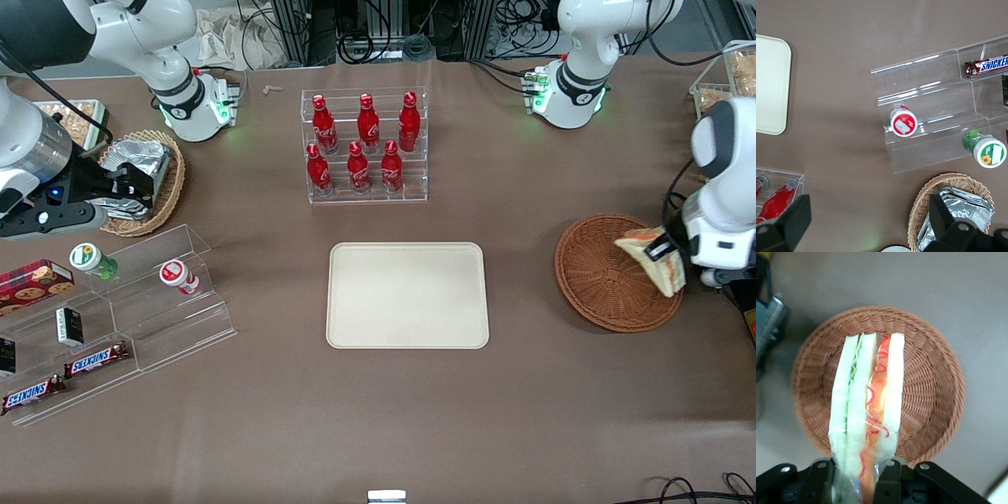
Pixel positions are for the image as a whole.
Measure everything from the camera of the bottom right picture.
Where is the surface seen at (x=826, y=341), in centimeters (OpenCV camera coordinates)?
(-9.4, -6.2, 35.0)

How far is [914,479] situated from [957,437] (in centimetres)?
31.9

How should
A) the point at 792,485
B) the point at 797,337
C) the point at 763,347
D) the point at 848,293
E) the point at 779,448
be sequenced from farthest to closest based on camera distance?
1. the point at 779,448
2. the point at 797,337
3. the point at 848,293
4. the point at 763,347
5. the point at 792,485

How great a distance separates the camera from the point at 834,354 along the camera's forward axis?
0.38 meters

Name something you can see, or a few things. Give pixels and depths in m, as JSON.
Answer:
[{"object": "sandwich", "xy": [868, 405], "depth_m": 0.126}, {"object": "basket", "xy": [929, 384], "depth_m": 0.365}]

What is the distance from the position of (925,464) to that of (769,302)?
15.94 inches

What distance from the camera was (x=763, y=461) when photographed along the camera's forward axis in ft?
1.50

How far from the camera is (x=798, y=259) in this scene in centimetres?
36.7

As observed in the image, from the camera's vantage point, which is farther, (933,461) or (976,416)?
(933,461)

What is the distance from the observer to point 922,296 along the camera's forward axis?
1.155 feet

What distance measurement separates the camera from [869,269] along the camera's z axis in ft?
1.17

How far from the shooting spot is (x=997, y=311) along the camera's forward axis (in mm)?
341

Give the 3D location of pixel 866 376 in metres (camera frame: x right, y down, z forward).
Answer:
(-0.010, -0.001, 0.137)

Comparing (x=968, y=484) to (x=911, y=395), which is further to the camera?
(x=968, y=484)

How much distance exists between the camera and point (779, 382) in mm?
416

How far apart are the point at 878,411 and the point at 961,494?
0.06 m

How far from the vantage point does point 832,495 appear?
112mm

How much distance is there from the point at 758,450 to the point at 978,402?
0.47m
